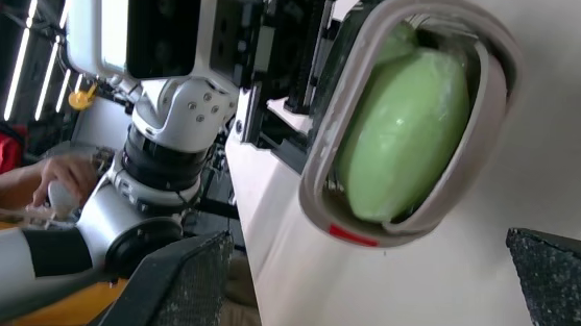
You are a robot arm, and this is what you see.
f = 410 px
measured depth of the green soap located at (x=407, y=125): 9.8cm
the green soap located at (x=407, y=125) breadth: 2.8cm
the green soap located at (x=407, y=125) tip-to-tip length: 4.7cm
